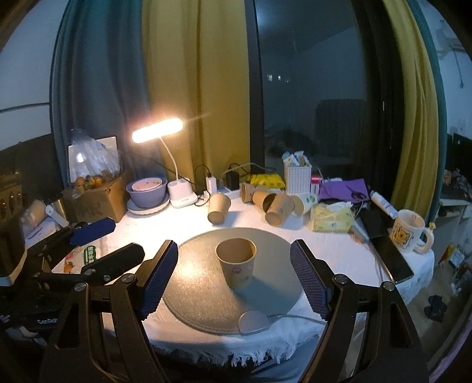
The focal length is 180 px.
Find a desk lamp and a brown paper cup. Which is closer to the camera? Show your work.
Desk lamp: pixel (182, 196), depth ≈ 69.0 cm
Brown paper cup: pixel (282, 205), depth ≈ 51.0 cm
Depths: 51.0 < 69.0
Closer to the camera: brown paper cup
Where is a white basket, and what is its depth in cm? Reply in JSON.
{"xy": [297, 177], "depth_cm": 65.8}
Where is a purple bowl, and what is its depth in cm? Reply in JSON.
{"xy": [150, 198], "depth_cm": 60.2}
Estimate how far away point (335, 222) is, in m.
0.435
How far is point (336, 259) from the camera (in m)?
0.357
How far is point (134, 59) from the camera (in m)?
0.439
